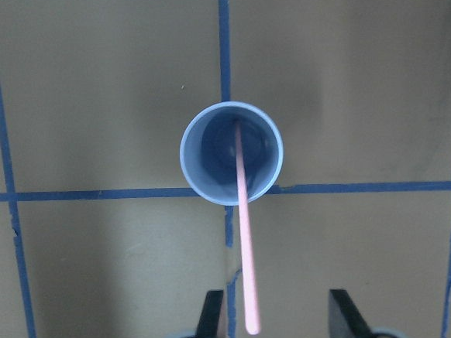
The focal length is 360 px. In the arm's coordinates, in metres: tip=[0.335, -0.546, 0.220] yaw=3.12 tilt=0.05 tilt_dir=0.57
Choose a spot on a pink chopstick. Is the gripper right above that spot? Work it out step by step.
Pink chopstick: at (252, 313)
Spot straight below the gripper: (270, 203)
Offset right in the picture: about -0.013 m
Offset up in the picture: about -0.022 m
Picture right, in the arm's axes = (cos(yaw), sin(yaw)) = (cos(3.12), sin(3.12)) = (-1.000, 0.022)
Picture up, in the arm's axes = (-sin(yaw), cos(yaw)) = (-0.022, -1.000)
Move = offset right * picture right + offset up * picture up = -0.013 * (-1.000, 0.022) + (-0.022) * (-0.022, -1.000) = (0.013, 0.022) m
Goal = tip + move = (0.335, -0.546) + (0.013, 0.022) = (0.348, -0.524) m
Length of the move = sqrt(0.013^2 + 0.022^2) = 0.026 m
Lined up (within 0.02 m)? 0.026 >= 0.02, so no
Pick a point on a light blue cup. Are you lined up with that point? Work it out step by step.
Light blue cup: at (207, 155)
Spot straight below the gripper: (270, 203)
Offset right in the picture: about -0.060 m
Offset up in the picture: about 0.057 m
Picture right, in the arm's axes = (cos(yaw), sin(yaw)) = (cos(3.12), sin(3.12)) = (-1.000, 0.022)
Picture up, in the arm's axes = (-sin(yaw), cos(yaw)) = (-0.022, -1.000)
Move = offset right * picture right + offset up * picture up = -0.060 * (-1.000, 0.022) + 0.057 * (-0.022, -1.000) = (0.059, -0.058) m
Goal = tip + move = (0.335, -0.546) + (0.059, -0.058) = (0.394, -0.604) m
Length of the move = sqrt(0.059^2 + (-0.058)^2) = 0.083 m
Lined up (within 0.02 m)? 0.083 >= 0.02, so no
